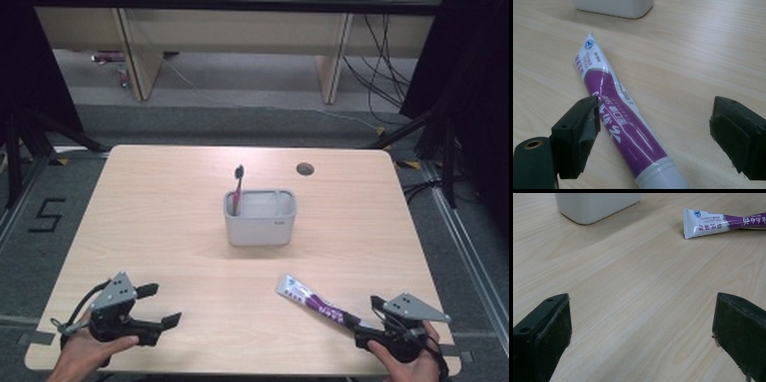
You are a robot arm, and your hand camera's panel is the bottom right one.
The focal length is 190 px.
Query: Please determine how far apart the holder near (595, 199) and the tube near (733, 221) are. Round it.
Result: Measured point to point, the holder near (595, 199) and the tube near (733, 221) are 8 inches apart.
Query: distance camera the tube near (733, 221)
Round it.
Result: Along the camera's viewing axis, the tube near (733, 221) is 12 inches out.
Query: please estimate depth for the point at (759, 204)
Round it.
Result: The estimated depth of the point at (759, 204) from the camera is 17 inches.
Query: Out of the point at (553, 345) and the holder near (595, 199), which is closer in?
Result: From the camera's viewpoint, the closer of the point at (553, 345) and the holder near (595, 199) is the point at (553, 345).
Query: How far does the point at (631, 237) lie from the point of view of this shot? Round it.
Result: Measured from the camera, the point at (631, 237) is 11 inches away.
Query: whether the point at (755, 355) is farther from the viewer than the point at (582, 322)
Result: No.
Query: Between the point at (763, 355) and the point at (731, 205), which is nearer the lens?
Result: Looking at the point at (731, 205) and the point at (763, 355), the camera sits closer to the point at (763, 355).
